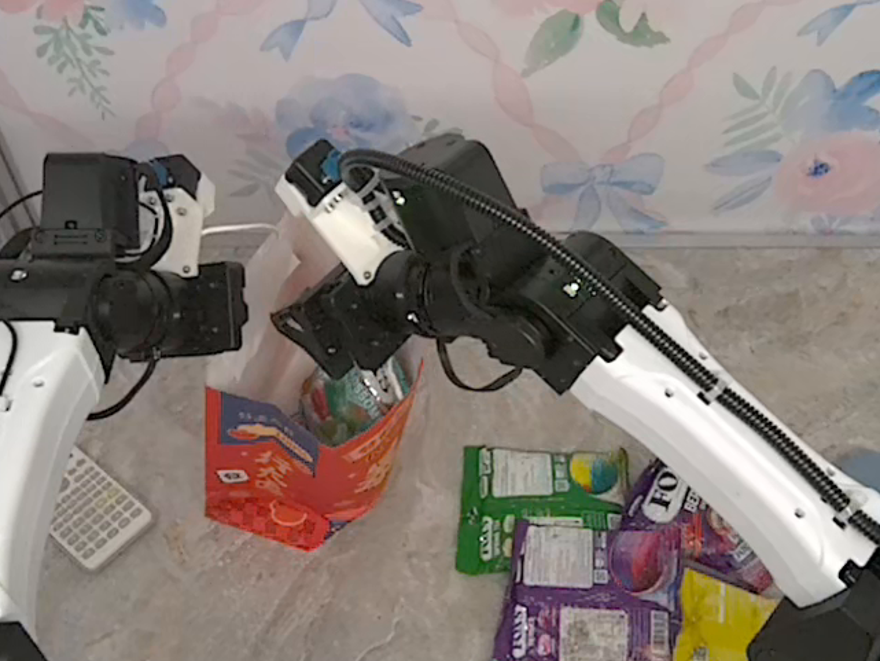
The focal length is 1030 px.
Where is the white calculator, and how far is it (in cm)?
(96, 516), 98.0 cm
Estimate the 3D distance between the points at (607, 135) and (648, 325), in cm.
65.5
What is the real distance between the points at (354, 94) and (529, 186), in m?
0.234
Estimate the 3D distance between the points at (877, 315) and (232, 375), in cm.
74.4
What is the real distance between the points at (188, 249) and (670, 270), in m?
0.646
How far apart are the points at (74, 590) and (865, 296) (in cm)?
90.5
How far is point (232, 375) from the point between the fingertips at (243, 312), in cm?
5.6
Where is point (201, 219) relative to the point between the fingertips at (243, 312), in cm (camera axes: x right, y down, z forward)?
-1.3, -6.6, -8.5
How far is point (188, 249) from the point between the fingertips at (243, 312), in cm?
11.1
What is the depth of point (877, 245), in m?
1.253
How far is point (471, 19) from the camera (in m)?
1.052
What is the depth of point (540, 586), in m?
0.917
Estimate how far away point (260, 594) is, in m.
0.950
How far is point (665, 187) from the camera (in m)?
1.216
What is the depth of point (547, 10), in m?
1.042
